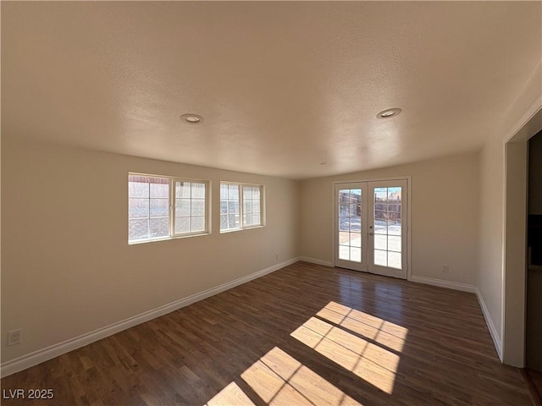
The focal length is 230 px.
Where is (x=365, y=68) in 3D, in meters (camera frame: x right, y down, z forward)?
(0.51, -0.73, 1.23)

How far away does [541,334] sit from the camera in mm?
1999

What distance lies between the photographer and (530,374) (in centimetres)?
198

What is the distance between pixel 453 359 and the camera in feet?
7.20

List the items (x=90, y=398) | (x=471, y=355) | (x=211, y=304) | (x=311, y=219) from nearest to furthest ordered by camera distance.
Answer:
(x=90, y=398)
(x=471, y=355)
(x=211, y=304)
(x=311, y=219)

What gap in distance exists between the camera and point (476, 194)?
378 centimetres

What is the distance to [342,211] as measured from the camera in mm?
5266

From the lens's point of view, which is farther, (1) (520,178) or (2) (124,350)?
(2) (124,350)

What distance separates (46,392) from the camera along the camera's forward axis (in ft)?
6.07

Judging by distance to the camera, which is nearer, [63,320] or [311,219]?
[63,320]

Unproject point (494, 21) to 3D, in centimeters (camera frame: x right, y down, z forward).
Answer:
(92, -75, 94)

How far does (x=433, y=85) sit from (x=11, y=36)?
2.13m

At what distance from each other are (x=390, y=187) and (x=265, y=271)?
3104mm

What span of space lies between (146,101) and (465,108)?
2452mm

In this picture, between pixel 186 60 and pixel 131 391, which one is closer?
pixel 186 60

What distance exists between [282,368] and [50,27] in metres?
2.68

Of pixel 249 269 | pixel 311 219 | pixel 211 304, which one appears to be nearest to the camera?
pixel 211 304

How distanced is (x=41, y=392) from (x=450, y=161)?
19.3ft

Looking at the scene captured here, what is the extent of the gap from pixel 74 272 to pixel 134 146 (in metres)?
1.49

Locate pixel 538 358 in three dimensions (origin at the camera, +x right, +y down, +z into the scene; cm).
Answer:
(235, 137, 202)

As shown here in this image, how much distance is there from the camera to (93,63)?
1.09 m

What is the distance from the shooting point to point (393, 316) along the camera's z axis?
9.98 ft

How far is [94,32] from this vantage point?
907 mm
